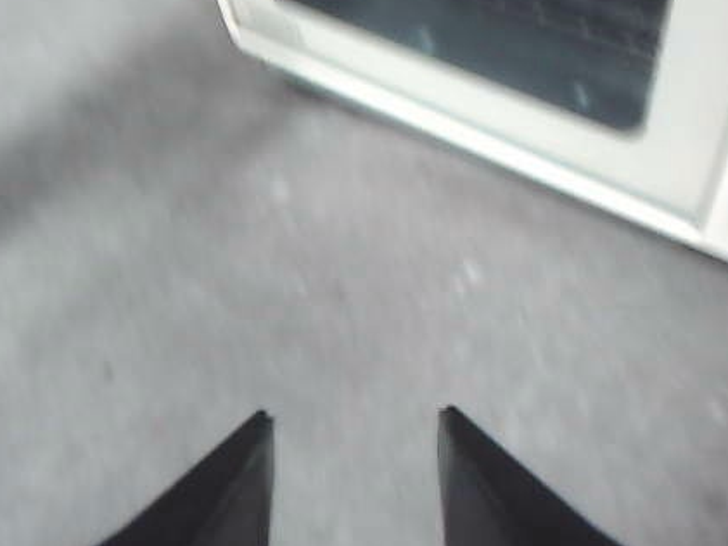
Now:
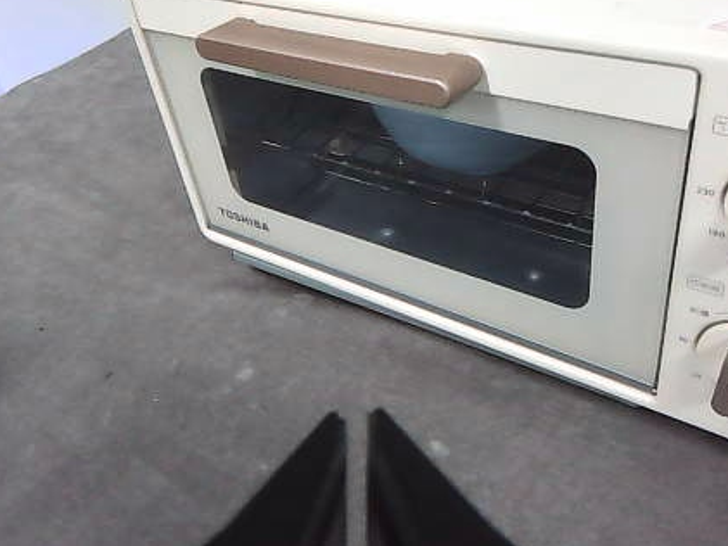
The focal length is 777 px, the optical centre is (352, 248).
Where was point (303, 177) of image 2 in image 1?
out of view
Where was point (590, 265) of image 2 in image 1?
[650, 92]
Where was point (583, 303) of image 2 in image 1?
[636, 131]
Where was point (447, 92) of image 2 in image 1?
out of view
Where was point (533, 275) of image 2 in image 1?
[583, 99]
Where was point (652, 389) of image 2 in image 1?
[700, 225]
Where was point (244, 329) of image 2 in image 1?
[278, 144]
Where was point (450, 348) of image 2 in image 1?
[489, 171]
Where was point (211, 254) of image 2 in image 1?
[242, 62]
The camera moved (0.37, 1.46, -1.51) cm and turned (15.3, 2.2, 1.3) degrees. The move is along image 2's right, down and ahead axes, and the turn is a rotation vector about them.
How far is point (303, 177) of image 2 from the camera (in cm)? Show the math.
Match in image 1: out of view, so can't triangulate
Depth ≈ 43.2 cm
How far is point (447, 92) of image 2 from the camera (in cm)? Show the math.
Match in image 1: out of view, so can't triangulate
Depth ≈ 29.2 cm
